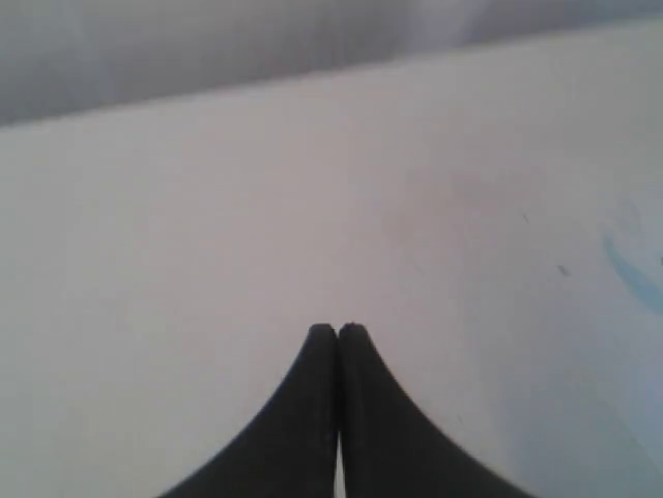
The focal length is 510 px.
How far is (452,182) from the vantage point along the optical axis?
0.462 m

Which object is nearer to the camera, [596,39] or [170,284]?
[170,284]

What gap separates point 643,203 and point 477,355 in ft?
0.645

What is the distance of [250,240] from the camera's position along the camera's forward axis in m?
0.436

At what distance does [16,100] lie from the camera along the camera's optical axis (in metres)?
0.610

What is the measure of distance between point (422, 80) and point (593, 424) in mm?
381

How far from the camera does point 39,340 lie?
15.38 inches

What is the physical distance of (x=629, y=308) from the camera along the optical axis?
0.351 metres

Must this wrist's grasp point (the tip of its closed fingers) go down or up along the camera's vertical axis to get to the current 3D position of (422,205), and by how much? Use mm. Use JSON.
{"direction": "up", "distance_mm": 49}

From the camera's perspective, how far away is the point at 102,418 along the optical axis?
0.348 meters

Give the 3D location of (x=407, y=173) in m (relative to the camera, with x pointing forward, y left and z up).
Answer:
(0.473, -0.072, 0.048)

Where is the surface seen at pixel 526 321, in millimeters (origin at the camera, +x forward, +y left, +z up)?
(367, -141, -68)

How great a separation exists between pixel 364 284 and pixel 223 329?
113 mm

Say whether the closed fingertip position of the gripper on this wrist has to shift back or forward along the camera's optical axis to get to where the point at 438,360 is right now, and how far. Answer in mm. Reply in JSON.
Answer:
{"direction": "forward", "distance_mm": 234}

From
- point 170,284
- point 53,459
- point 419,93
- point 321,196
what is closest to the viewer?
point 53,459

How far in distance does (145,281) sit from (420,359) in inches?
8.93

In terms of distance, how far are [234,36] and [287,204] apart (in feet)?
0.823

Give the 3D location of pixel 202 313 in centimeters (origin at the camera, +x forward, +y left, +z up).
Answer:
(39.4, 9.8, -6.8)

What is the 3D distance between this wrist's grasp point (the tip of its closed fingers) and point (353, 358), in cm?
2.3

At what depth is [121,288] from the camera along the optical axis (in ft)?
1.361

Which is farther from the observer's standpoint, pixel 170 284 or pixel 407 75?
pixel 407 75

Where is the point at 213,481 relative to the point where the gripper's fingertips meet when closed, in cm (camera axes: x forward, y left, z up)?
(-5.9, 1.5, 0.2)

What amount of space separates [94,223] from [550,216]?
1.300 feet

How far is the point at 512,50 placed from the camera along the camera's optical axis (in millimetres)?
582

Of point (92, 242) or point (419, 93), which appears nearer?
point (92, 242)

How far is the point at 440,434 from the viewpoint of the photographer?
0.074 meters

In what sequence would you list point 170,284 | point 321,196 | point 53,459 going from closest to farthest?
point 53,459 → point 170,284 → point 321,196
